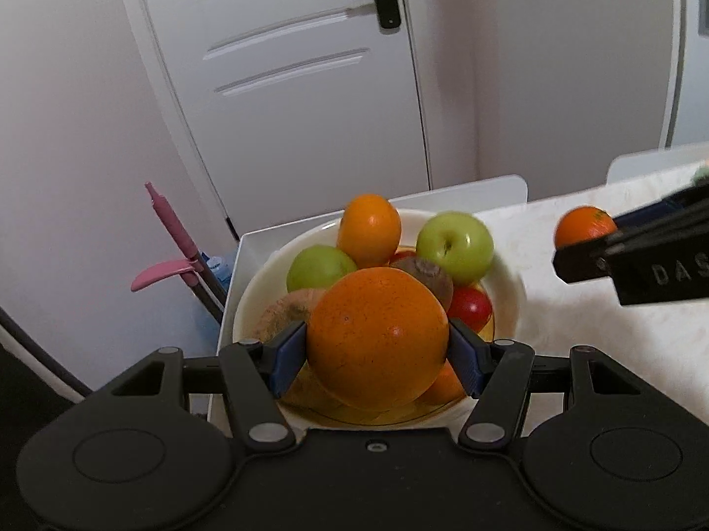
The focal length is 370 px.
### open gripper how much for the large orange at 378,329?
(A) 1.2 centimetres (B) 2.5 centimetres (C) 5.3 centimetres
(C) 5.3 centimetres

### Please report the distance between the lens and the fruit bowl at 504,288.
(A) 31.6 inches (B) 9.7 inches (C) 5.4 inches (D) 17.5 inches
(B) 9.7 inches

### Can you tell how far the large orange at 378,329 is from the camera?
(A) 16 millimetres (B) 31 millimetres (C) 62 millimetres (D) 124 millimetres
(D) 124 millimetres

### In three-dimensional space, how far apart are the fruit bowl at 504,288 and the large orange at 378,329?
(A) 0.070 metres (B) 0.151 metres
(B) 0.151 metres

